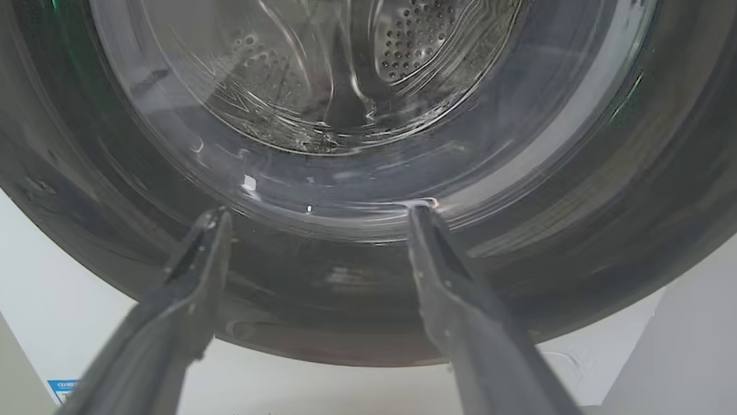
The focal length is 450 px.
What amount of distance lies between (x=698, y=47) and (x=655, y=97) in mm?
35

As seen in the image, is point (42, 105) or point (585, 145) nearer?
point (42, 105)

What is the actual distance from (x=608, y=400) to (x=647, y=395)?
2.23 inches

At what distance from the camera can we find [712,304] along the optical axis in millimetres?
747

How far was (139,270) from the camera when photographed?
30.6 cm

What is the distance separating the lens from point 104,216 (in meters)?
0.289

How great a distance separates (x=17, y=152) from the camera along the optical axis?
250mm

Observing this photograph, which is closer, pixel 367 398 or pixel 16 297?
pixel 16 297

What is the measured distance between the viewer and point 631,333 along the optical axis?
1.586 ft

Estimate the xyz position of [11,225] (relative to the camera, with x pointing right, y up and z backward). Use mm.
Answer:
(-272, -14, -313)

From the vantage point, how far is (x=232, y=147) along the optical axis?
33.3cm

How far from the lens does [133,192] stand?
0.961 feet

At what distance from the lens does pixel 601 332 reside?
47.2cm

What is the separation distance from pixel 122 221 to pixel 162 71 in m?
0.107

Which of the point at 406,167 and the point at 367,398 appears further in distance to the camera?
the point at 367,398

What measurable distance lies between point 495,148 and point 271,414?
1.190ft

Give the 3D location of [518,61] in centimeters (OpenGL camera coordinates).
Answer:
(11.0, 10.8, -33.4)
